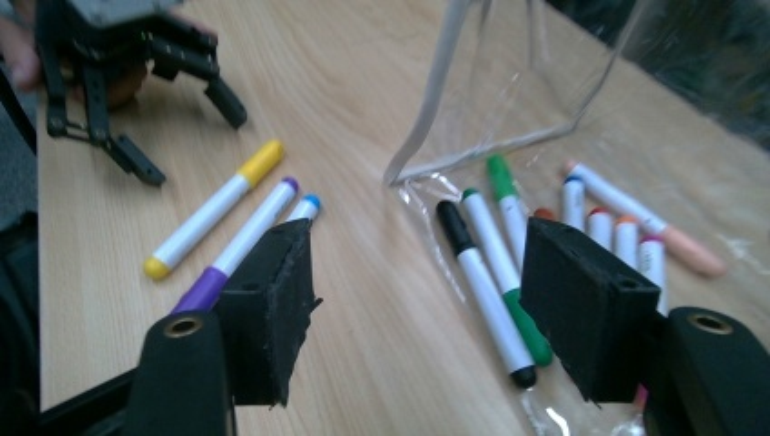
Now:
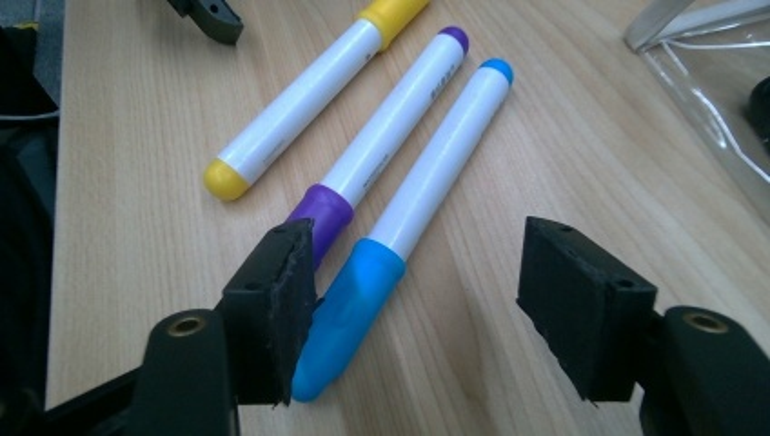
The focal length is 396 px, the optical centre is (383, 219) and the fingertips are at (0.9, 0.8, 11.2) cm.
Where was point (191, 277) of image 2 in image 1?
[134, 324]
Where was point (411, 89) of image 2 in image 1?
[266, 212]
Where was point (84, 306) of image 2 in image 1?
[64, 347]
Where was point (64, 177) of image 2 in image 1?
[44, 272]
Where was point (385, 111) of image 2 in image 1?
[250, 224]
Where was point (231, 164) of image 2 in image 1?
[160, 257]
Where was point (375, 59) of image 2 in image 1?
[247, 194]
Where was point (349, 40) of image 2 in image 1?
[230, 187]
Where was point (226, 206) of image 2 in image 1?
[155, 283]
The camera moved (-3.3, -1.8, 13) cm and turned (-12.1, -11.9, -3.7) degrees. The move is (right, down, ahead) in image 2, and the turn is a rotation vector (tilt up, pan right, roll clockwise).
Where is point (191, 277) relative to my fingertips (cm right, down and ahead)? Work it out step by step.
In image 1: (134, 324)
Lens distortion: small
Corrected for the turn = (134, 324) rotated by (12.1, 11.9, 3.7) degrees = (239, 220)
Disparity in y = 220 - 277 = -57 px
Pixels from centre = 220 - 219 = 1 px
Depth = (focal length * move down - pixels from centre * move ahead) / disparity = (396 * (-1.8) - 1 * 13) / (-57) = (-712.8 - 13) / (-57) = -725.8 / (-57) = 12.7 cm
Right of the camera = (x - centre x) * depth / focal length = (191 - 383) * 12.7 / 396 = -6.2 cm
Down from the camera = (y - centre y) * depth / focal length = (277 - 219) * 12.7 / 396 = 1.9 cm
From the fingertips = (right, down, depth) - fingertips = (-6.2, 1.9, 12.7) - (0.9, 0.8, 11.2) = (-7.1, 1.1, 1.5) cm
Between the fingers? no
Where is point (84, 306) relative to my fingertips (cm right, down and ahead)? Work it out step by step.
In image 1: (64, 347)
Lens distortion: small
Corrected for the turn = (64, 347) rotated by (12.1, 11.9, 3.7) degrees = (186, 234)
Disparity in x = 186 - 84 = 102 px
Pixels from centre = 186 - 383 = -197 px
Depth = (focal length * move right - pixels from centre * move ahead) / disparity = (396 * (-3.3) - (-197) * 13) / 102 = (-1306.8 - (-2561)) / 102 = 1254.2 / 102 = 12.3 cm
Right of the camera = (x - centre x) * depth / focal length = (84 - 383) * 12.3 / 396 = -9.3 cm
Down from the camera = (y - centre y) * depth / focal length = (306 - 219) * 12.3 / 396 = 2.7 cm
From the fingertips = (right, down, depth) - fingertips = (-9.3, 2.7, 12.3) - (0.9, 0.8, 11.2) = (-10.2, 1.9, 1.1) cm
Between the fingers? no
